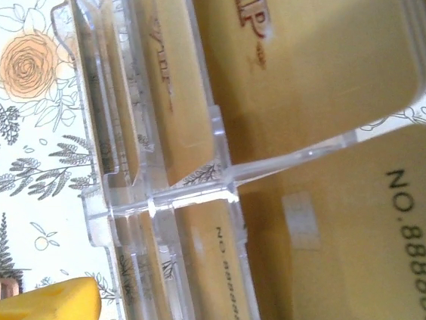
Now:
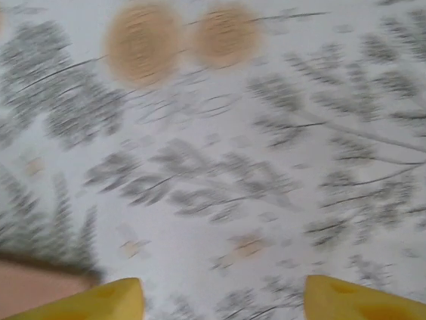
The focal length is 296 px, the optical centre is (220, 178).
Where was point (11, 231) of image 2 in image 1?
out of view
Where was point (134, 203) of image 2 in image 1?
[39, 198]
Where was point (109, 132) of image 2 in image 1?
[9, 142]
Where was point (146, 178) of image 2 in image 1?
[46, 175]
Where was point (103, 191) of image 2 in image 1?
[12, 194]
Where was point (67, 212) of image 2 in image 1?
out of view
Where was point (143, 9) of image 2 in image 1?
[23, 38]
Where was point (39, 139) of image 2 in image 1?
out of view
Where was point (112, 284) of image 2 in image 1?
on the gripper
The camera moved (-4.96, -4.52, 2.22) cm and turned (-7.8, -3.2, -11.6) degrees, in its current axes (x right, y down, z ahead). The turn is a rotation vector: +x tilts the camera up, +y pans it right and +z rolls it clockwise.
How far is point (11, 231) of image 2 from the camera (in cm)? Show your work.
Same point in image 1: out of view, so can't triangulate
Depth by eye: about 17.4 cm
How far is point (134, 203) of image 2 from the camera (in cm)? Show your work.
Same point in image 1: (39, 198)
Lens distortion: small
Without the rotation = (39, 198) rotated by (7.8, 3.2, 11.6) degrees = (63, 124)
Shift in y = 124 - 203 = -79 px
Pixels from centre = 124 - 178 = -54 px
Depth = (focal length * move down - pixels from centre * move ahead) / shift = (296 * (-4.52) - (-54) * 2.22) / (-79) = (-1337.92 - (-119.88)) / (-79) = -1218.04 / (-79) = 15.4 cm
